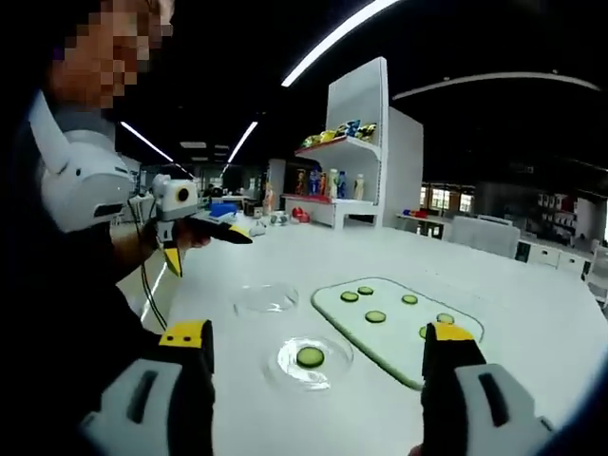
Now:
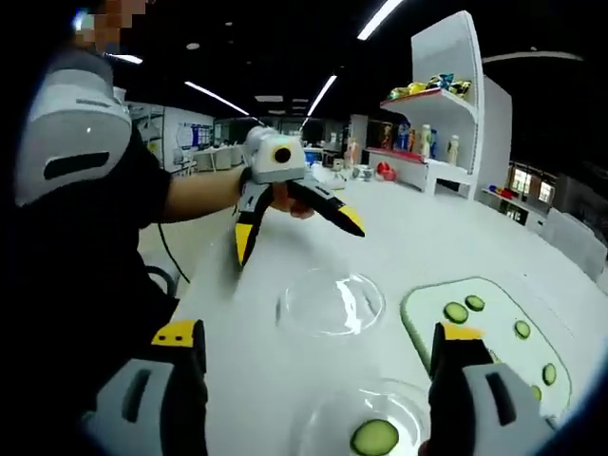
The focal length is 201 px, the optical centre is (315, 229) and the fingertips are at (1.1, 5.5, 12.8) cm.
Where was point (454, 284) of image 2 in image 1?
[351, 283]
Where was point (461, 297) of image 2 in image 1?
[355, 289]
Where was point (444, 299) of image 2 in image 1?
[341, 291]
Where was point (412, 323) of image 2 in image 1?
[320, 305]
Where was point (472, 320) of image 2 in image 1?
[363, 300]
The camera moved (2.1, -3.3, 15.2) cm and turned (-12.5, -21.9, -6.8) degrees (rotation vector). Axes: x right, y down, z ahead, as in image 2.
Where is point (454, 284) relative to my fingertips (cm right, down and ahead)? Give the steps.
Same point in image 1: (351, 283)
Lens distortion: too large to triangulate
Estimated depth ≈ 22.9 cm
Right of the camera ≈ 19.9 cm
Down from the camera ≈ 7.9 cm
Offset = (right, down, depth) − fingertips = (19.9, 7.9, 22.9) − (1.1, 5.5, 12.8) = (18.8, 2.4, 10.1) cm
Would the fingertips close on that exact spot? no
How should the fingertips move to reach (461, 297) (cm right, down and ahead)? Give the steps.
Same point in image 1: (355, 289)
Lens distortion: too large to triangulate
Estimated depth ≈ 20.1 cm
Right of the camera ≈ 19.1 cm
Down from the camera ≈ 9.0 cm
Offset = (right, down, depth) − fingertips = (19.1, 9.0, 20.1) − (1.1, 5.5, 12.8) = (18.0, 3.5, 7.3) cm
Would the fingertips close on that exact spot? no
